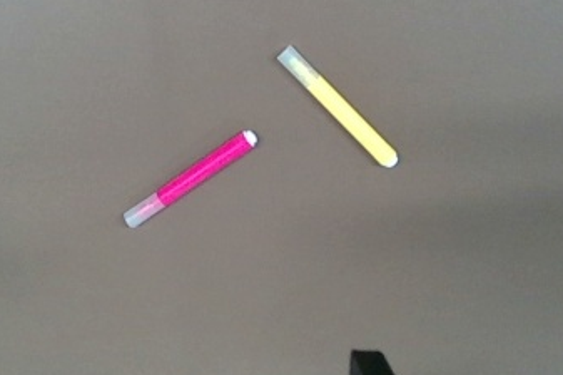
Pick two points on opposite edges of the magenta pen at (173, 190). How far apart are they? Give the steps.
Physical size ≈ 13.9 cm
Edge pixels: (126, 224), (255, 134)
Size in the image = √((255 - 126)² + (224 - 134)²) = 157 px
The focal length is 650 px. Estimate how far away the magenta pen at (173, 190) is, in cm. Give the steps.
Distance = focal length × physical size / size in the image = 650 × 13.9 / 157 = 57.5 cm
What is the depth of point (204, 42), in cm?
53.9
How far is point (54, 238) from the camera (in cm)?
57.9
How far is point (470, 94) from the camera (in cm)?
53.4
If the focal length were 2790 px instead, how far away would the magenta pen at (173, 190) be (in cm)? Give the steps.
Distance = focal length × physical size / size in the image = 2790 × 13.9 / 157 = 247.0 cm
